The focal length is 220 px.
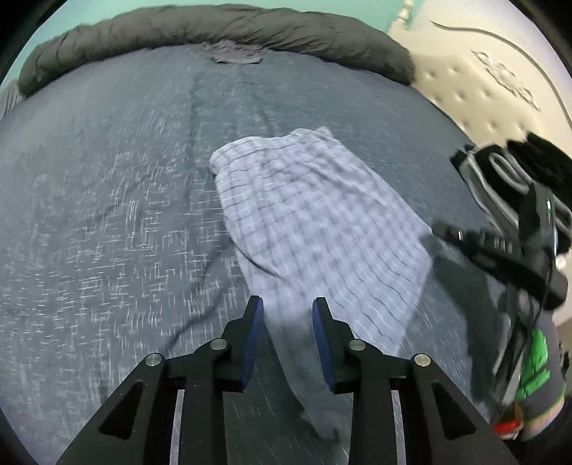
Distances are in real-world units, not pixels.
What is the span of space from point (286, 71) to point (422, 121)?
1.494 feet

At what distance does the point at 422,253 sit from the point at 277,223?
175 millimetres

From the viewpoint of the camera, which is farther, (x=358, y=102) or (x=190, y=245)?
(x=358, y=102)

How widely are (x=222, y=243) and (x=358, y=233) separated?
12.7 centimetres

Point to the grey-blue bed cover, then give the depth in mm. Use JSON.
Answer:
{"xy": [107, 214], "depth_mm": 145}

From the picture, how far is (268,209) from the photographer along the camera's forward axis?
188 mm

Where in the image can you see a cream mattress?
[482, 72]

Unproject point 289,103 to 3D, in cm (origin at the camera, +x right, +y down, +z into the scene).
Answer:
(0.9, -24.0, 32.9)

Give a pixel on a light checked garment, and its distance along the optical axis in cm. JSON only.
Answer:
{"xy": [315, 229], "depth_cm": 19.0}

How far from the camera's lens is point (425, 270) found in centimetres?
20.9

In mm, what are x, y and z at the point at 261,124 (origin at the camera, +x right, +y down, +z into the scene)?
(-31, -158, 266)

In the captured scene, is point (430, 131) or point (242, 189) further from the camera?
point (430, 131)

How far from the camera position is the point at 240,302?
145 mm

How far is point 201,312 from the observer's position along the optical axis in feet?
0.439

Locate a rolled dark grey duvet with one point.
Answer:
(214, 28)

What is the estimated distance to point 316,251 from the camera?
0.590 feet

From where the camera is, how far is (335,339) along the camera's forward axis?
0.268ft

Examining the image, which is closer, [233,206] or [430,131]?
[233,206]

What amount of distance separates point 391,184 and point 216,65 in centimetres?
48.1

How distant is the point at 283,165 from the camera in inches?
8.67

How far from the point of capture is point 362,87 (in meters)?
0.544
